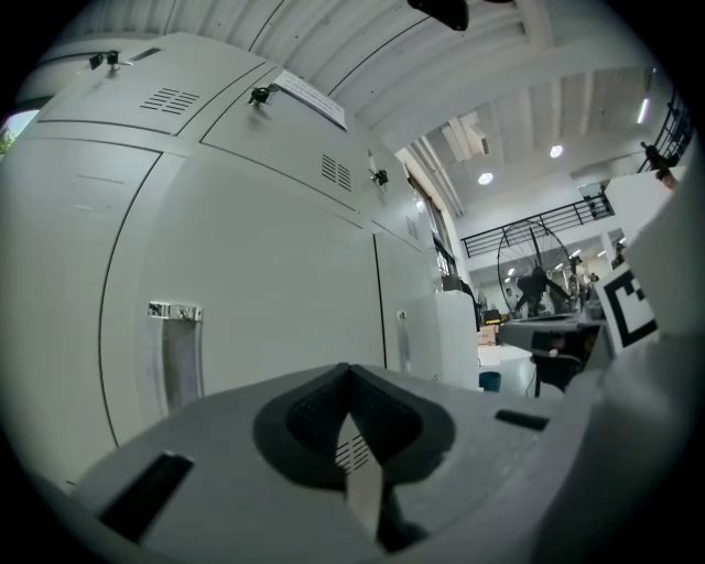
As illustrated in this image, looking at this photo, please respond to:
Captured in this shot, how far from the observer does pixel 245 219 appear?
0.14m

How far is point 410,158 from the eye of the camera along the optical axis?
3.10m

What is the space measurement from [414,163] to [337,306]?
4366 millimetres

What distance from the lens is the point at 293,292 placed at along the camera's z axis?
16.9cm

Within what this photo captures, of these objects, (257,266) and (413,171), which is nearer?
(257,266)

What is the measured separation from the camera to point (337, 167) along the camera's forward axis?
0.894ft

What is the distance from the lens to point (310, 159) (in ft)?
0.75

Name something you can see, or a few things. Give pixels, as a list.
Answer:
- handle [177,354]

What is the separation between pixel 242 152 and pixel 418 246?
458 mm

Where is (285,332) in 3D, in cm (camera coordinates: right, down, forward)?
(-6.4, 4.9, 15.4)

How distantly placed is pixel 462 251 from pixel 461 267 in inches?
20.01

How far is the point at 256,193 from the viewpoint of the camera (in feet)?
0.51

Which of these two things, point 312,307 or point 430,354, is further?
point 430,354

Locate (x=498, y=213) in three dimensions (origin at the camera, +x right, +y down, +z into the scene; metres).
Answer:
(4.489, -2.124, 3.861)

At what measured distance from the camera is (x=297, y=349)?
0.16 meters

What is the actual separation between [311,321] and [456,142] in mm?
5374

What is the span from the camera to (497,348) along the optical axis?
8.553 feet

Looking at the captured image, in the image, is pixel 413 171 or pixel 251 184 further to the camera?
pixel 413 171
